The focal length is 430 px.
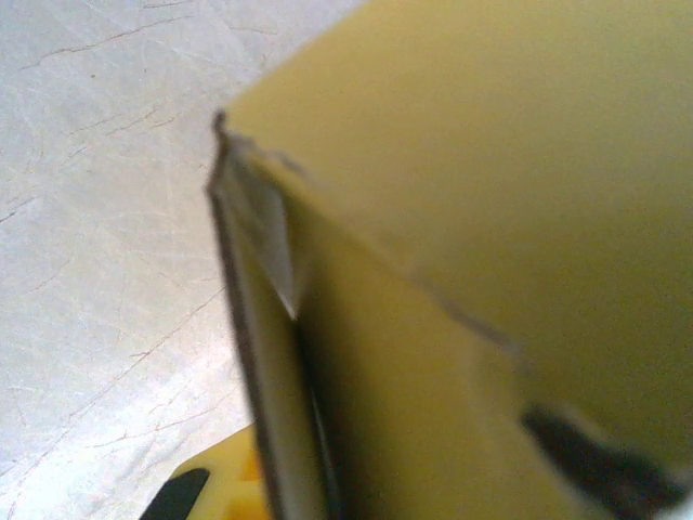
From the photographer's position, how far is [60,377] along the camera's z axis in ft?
0.57

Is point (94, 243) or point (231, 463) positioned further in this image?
point (94, 243)

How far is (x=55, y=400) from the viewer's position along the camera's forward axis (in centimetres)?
17.4

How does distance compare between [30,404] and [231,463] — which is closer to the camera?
[231,463]

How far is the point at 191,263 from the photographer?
20.6 centimetres

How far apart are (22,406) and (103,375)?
1.17 inches

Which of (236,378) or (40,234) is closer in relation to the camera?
(40,234)

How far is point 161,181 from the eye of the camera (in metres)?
0.19

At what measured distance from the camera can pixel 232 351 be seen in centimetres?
22.9

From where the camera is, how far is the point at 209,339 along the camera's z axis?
0.719ft

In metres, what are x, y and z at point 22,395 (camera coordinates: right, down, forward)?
(-0.125, 0.053, 0.166)

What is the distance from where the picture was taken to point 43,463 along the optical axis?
174 mm

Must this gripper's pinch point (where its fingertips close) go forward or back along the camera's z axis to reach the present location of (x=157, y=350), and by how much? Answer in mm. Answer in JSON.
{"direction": "forward", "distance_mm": 108}

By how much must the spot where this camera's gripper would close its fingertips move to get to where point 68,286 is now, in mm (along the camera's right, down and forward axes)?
(-111, -25, 79)

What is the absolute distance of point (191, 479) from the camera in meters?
0.06

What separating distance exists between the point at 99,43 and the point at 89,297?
0.10 m

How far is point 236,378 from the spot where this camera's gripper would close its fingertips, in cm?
15.5

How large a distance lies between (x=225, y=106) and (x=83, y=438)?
164 mm

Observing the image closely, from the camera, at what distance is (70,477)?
182 millimetres

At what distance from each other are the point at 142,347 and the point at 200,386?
3.9 centimetres

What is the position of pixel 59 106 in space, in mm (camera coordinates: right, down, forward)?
(-107, -59, 161)

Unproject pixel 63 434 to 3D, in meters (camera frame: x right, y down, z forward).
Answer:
(-0.117, 0.073, 0.177)

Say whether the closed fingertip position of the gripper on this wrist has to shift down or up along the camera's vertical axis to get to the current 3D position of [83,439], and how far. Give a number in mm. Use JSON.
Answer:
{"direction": "down", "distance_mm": 42}

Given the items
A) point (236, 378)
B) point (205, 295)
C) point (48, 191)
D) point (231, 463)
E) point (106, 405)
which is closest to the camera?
point (231, 463)

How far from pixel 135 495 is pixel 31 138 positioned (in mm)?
166

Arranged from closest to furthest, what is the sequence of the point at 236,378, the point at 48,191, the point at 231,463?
the point at 231,463, the point at 48,191, the point at 236,378
